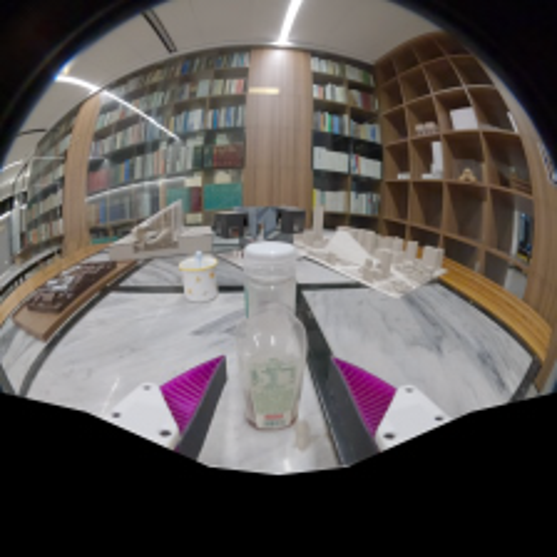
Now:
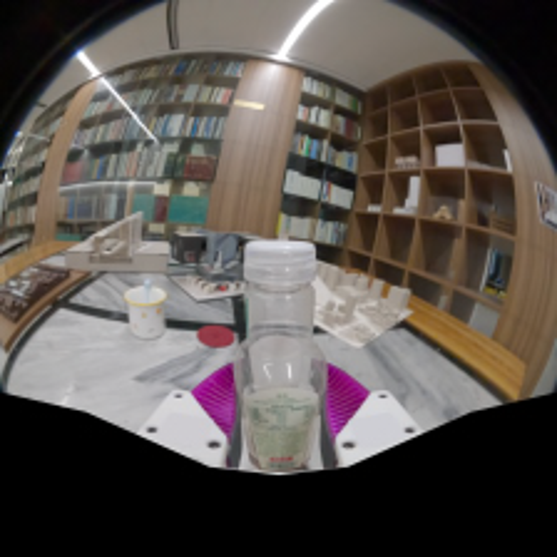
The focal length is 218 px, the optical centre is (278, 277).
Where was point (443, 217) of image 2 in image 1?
[468, 179]
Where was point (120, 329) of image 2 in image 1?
[174, 298]
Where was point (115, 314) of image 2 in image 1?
[168, 288]
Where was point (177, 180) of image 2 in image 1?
[208, 170]
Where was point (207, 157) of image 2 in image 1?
[233, 145]
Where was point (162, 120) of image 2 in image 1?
[181, 117]
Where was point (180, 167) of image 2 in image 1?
[208, 158]
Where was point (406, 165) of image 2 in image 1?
[426, 131]
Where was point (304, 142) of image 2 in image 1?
[325, 119]
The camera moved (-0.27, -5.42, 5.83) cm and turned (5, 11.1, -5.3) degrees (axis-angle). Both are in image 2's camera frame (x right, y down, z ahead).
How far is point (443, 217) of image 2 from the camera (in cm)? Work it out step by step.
Match in image 1: (468, 179)
Lens distortion: too large to triangulate
Depth by eye ≈ 138.2 cm
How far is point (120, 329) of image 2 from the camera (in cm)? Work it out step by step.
Match in image 1: (174, 298)
Lens distortion: too large to triangulate
Depth by eye ≈ 39.7 cm
